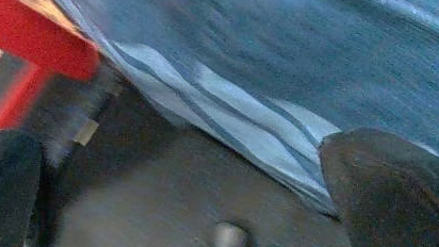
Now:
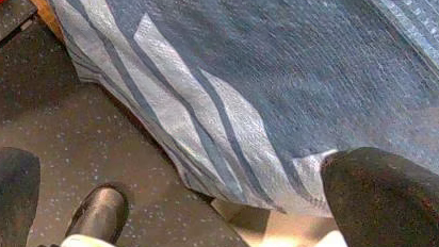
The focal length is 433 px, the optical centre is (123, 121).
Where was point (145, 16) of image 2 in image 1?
[201, 65]
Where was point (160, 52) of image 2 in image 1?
[227, 91]
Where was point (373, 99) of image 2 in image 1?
[437, 93]
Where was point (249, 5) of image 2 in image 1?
[285, 37]
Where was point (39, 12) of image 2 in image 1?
[125, 76]
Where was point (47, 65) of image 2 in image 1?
[143, 122]
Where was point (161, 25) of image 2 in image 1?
[217, 69]
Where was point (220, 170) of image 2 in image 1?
hidden
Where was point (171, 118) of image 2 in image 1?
[263, 148]
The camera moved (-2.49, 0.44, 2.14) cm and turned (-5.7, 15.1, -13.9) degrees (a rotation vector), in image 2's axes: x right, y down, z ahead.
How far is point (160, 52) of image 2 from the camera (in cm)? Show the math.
Match in image 1: (227, 91)
Lens distortion: small
Without the rotation = (227, 91) rotated by (5.7, -15.1, 13.9) degrees = (122, 61)
Parallax in x = 122 - 160 = -38 px
Pixels from centre = 122 - 123 = -1 px
Depth = (focal length * move right - pixels from centre * move ahead) / parallax = (433 * (-2.49) - (-1) * 2.14) / (-38) = (-1078.17 - (-2.14)) / (-38) = -1076.03 / (-38) = 28.3 cm
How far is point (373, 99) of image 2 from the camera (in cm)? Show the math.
Match in image 1: (437, 93)
Lens distortion: small
Without the rotation = (437, 93) rotated by (5.7, -15.1, 13.9) degrees = (292, 110)
Parallax in x = 292 - 373 = -81 px
Pixels from centre = 292 - 123 = 169 px
Depth = (focal length * move right - pixels from centre * move ahead) / parallax = (433 * (-2.49) - 169 * 2.14) / (-81) = (-1078.17 - 361.66) / (-81) = -1439.83 / (-81) = 17.8 cm
